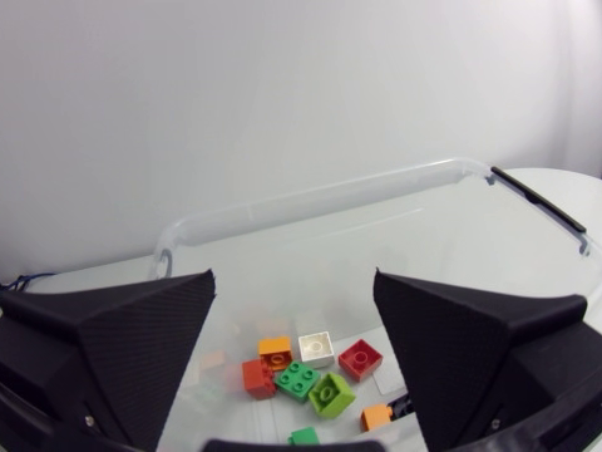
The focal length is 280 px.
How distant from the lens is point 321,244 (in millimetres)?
242

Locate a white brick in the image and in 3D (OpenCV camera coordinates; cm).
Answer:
(316, 348), at (1.7, 12.6, 27.3)

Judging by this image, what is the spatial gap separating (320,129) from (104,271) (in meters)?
0.482

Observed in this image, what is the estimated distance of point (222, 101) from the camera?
1.256 feet

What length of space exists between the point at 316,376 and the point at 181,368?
20.0cm

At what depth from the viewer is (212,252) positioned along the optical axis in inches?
8.74

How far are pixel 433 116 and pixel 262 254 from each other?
436 millimetres

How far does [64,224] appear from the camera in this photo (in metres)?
0.416

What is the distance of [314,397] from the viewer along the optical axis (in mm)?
223

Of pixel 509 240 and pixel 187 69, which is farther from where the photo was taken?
pixel 187 69

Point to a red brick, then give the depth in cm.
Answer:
(360, 359), 26.2 cm

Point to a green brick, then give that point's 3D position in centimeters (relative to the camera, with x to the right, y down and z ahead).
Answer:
[300, 377], at (0.0, 14.6, 24.7)

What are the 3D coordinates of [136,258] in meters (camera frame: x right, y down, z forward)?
(-0.324, 0.068, 0.492)

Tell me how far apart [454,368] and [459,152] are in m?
0.596

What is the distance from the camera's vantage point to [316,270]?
25.3 centimetres

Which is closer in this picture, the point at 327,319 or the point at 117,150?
the point at 327,319

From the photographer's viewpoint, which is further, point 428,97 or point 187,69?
point 428,97

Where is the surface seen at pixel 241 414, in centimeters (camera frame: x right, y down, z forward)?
(-5.1, 17.1, 21.1)

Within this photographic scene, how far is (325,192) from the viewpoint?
223 millimetres

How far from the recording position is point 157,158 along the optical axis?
40.5 centimetres
